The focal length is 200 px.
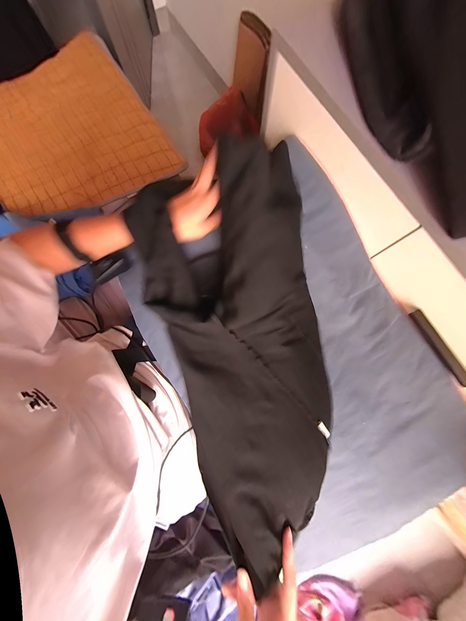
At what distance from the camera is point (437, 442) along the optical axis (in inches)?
13.33

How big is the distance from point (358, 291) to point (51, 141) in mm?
919

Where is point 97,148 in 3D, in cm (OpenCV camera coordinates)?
(-39.1, -46.6, 58.8)

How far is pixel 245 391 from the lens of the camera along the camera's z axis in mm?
286

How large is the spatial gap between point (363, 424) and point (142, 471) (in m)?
0.36

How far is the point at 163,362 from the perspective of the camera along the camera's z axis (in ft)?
1.18

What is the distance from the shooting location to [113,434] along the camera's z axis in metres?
0.30

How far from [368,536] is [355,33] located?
0.78 m

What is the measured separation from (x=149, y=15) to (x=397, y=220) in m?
2.10

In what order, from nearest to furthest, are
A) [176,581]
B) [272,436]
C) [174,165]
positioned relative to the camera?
[272,436] → [176,581] → [174,165]

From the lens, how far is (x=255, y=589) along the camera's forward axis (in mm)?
265

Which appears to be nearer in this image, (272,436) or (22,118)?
(272,436)

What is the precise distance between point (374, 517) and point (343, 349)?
0.873 feet

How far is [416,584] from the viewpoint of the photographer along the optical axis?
0.41 metres

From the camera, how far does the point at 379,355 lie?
35.3 cm

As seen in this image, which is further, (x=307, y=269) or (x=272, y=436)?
(x=307, y=269)

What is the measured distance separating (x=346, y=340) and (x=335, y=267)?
5.19 inches

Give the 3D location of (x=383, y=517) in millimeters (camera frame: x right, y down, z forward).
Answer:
(241, 332, 327)

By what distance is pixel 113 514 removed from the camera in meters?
0.23

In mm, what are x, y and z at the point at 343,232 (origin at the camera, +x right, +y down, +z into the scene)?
(200, -141, 372)

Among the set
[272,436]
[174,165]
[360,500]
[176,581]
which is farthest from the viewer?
[174,165]

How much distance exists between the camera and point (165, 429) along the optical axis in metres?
0.38

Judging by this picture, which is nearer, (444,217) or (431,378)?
(444,217)
